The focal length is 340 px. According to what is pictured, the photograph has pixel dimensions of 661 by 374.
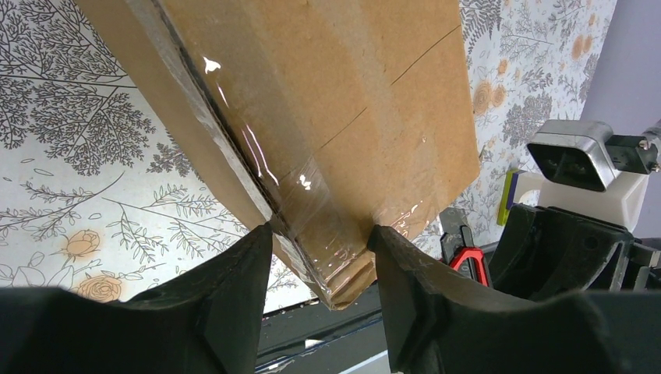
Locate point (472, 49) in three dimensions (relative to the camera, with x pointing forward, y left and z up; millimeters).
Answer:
(405, -171, 172)

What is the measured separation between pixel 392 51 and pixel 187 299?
0.110 metres

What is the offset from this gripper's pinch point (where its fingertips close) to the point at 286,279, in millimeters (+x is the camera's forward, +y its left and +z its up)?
(187, 44, -70)

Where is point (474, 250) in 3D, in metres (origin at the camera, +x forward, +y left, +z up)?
(0.182, -0.078, -0.033)

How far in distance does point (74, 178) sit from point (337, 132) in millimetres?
186

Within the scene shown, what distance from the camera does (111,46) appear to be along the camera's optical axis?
193 millimetres

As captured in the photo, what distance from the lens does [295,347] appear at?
37.2 cm

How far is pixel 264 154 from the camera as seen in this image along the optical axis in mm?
111

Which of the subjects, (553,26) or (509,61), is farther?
(553,26)

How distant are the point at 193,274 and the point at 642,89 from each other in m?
0.823

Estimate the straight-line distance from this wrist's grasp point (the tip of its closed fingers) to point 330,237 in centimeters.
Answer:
1.4

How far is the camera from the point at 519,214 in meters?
0.232

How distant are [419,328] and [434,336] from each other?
0.011 metres

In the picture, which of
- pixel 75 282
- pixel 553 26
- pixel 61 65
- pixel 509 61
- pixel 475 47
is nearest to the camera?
pixel 61 65

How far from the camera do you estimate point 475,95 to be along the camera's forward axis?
436 millimetres

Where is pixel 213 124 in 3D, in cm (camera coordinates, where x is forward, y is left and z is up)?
(10.8, 3.9, 2.2)

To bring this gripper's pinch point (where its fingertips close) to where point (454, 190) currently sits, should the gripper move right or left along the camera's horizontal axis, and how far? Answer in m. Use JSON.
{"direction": "right", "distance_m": 0.066}

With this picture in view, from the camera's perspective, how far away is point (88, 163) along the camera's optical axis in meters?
0.211

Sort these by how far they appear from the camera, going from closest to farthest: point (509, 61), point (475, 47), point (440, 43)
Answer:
point (440, 43) → point (475, 47) → point (509, 61)

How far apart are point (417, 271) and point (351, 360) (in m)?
0.402

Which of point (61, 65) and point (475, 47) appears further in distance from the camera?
point (475, 47)

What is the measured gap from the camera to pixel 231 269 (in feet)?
0.295

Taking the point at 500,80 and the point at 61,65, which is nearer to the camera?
the point at 61,65

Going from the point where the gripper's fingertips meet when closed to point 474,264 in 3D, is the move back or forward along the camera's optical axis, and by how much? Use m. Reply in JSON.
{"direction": "forward", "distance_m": 0.040}

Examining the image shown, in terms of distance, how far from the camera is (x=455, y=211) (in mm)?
181

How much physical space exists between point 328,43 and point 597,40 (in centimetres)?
73.4

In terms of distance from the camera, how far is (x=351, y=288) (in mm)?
152
